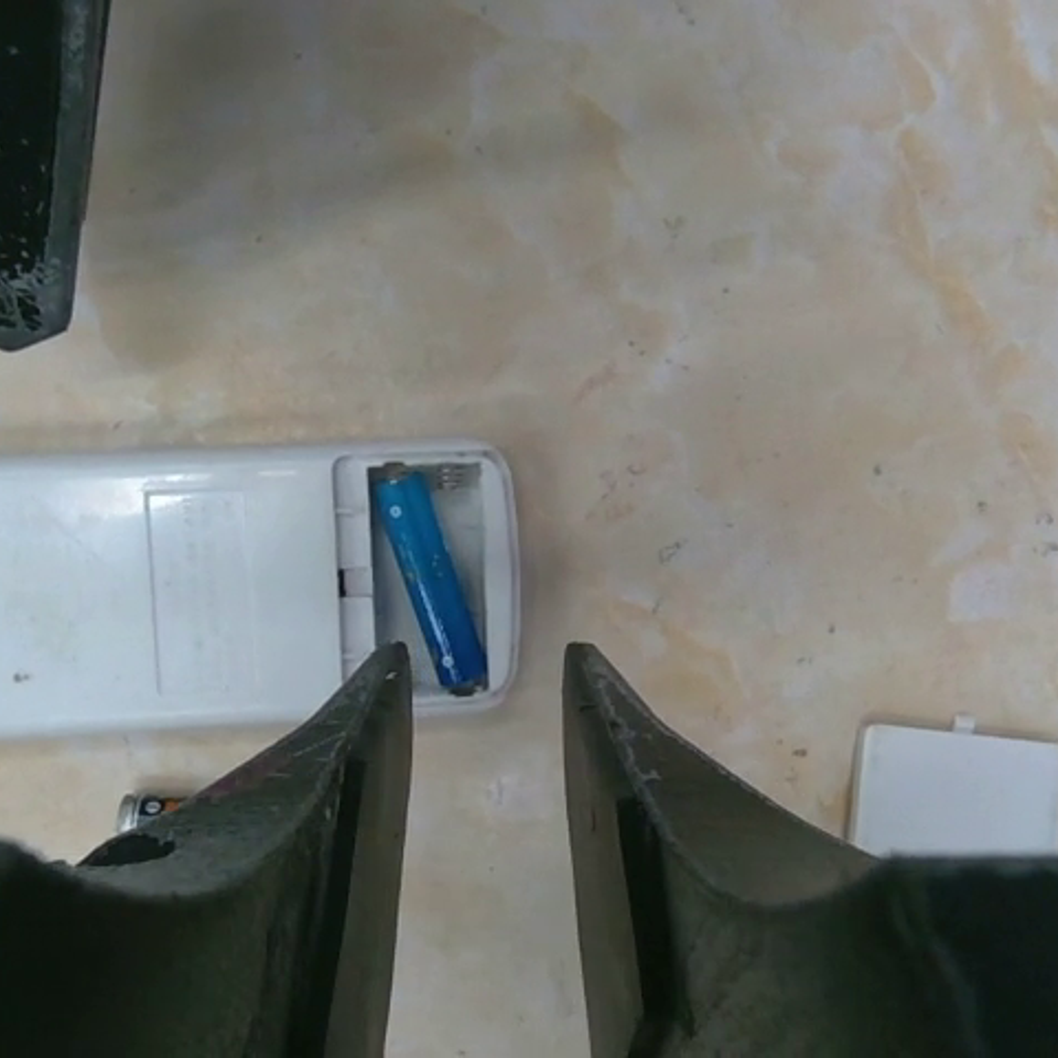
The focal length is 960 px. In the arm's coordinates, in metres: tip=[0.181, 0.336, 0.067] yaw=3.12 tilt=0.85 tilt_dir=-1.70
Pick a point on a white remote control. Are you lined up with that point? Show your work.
White remote control: at (87, 589)
Spot straight below the gripper: (468, 636)
Error right in the picture: about -0.070 m
Error up in the picture: about 0.009 m
Picture right, in the arm's axes = (cos(yaw), sin(yaw)) = (cos(3.12), sin(3.12)) = (-1.000, 0.022)
Picture up, in the arm's axes = (-sin(yaw), cos(yaw)) = (-0.022, -1.000)
Move = error right * picture right + error up * picture up = -0.070 * (-1.000, 0.022) + 0.009 * (-0.022, -1.000) = (0.070, -0.011) m
New position = tip + move = (0.181, 0.336) + (0.070, -0.011) = (0.251, 0.325) m
Length of the move = sqrt(0.070^2 + (-0.011)^2) = 0.071 m
Lined up (within 0.02 m)? 0.071 >= 0.02, so no
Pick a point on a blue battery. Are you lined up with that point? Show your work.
Blue battery: at (430, 578)
Spot straight below the gripper: (468, 636)
Error right in the picture: about -0.007 m
Error up in the picture: about 0.012 m
Picture right, in the arm's axes = (cos(yaw), sin(yaw)) = (cos(3.12), sin(3.12)) = (-1.000, 0.022)
Picture up, in the arm's axes = (-sin(yaw), cos(yaw)) = (-0.022, -1.000)
Move = error right * picture right + error up * picture up = -0.007 * (-1.000, 0.022) + 0.012 * (-0.022, -1.000) = (0.007, -0.012) m
New position = tip + move = (0.181, 0.336) + (0.007, -0.012) = (0.188, 0.324) m
Length of the move = sqrt(0.007^2 + (-0.012)^2) = 0.014 m
Lined up (within 0.02 m)? 0.014 < 0.02, so yes
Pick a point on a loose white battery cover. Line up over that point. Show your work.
Loose white battery cover: at (957, 787)
Spot straight below the gripper: (468, 636)
Error right in the picture: about 0.110 m
Error up in the picture: about -0.037 m
Picture right, in the arm's axes = (cos(yaw), sin(yaw)) = (cos(3.12), sin(3.12)) = (-1.000, 0.022)
Picture up, in the arm's axes = (-sin(yaw), cos(yaw)) = (-0.022, -1.000)
Move = error right * picture right + error up * picture up = 0.110 * (-1.000, 0.022) + (-0.037) * (-0.022, -1.000) = (-0.109, 0.039) m
New position = tip + move = (0.181, 0.336) + (-0.109, 0.039) = (0.072, 0.375) m
Length of the move = sqrt((-0.109)^2 + 0.039^2) = 0.116 m
Lined up already (within 0.02 m)? 0.116 >= 0.02, so no
